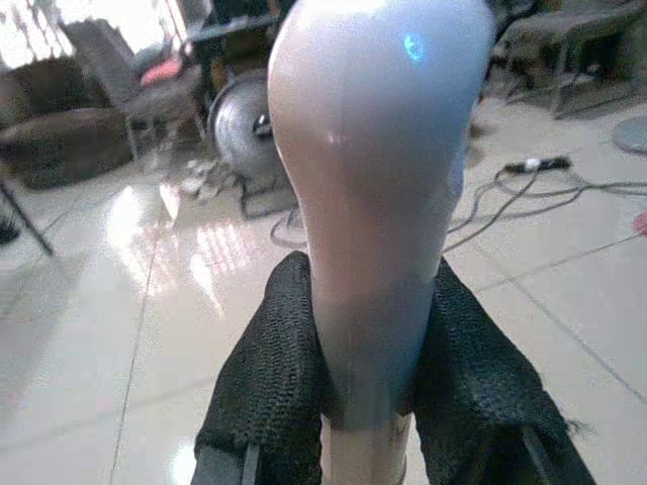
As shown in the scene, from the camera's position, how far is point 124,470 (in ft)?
2.750

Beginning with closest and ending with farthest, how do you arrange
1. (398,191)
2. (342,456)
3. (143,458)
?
(398,191)
(342,456)
(143,458)

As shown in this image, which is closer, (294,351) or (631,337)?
(294,351)

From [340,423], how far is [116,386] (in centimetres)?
111.4

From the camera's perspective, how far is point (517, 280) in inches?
40.50

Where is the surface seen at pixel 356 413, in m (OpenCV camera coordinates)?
(0.005, 0.029, 0.071)

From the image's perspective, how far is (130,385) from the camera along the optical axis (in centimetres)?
100.1

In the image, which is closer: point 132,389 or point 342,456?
point 342,456

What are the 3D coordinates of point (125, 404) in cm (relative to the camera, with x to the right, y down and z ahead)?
(-47.1, 37.9, 96.0)

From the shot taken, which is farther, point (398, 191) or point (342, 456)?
point (342, 456)

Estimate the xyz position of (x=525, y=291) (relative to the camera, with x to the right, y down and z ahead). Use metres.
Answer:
(0.476, 0.119, 0.997)

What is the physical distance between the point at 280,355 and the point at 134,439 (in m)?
1.007

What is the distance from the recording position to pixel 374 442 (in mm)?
78

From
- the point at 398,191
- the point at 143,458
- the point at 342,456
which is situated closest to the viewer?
the point at 398,191

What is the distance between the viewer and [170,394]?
3.145 feet

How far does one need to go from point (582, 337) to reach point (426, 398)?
0.980m

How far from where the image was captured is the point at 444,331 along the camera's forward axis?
0.213 ft

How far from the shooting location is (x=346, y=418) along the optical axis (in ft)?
0.237

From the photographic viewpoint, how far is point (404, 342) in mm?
62

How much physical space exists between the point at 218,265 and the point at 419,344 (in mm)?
1314

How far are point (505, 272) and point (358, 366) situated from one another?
1093 millimetres

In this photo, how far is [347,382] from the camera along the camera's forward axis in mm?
66

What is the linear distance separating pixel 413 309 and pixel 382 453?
0.129ft
